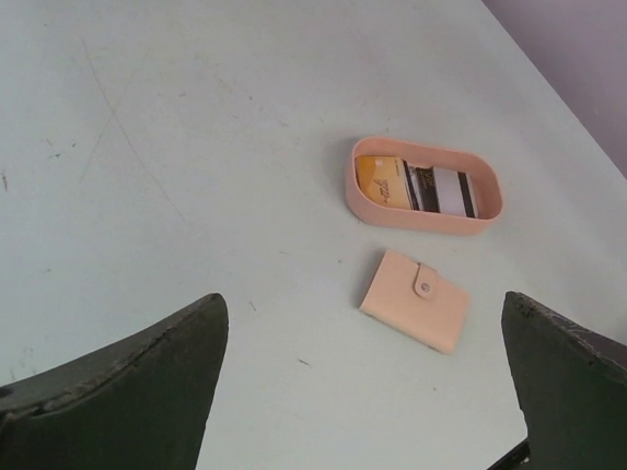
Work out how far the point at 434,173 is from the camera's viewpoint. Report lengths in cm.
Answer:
57.4 cm
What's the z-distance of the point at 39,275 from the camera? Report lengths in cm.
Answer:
42.4 cm
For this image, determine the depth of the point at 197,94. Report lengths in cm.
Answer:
56.1 cm
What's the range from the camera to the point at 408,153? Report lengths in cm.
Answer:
56.5 cm
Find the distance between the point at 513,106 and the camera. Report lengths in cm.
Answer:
70.4 cm
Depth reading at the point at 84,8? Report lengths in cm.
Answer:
58.2 cm
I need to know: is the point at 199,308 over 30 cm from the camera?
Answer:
no
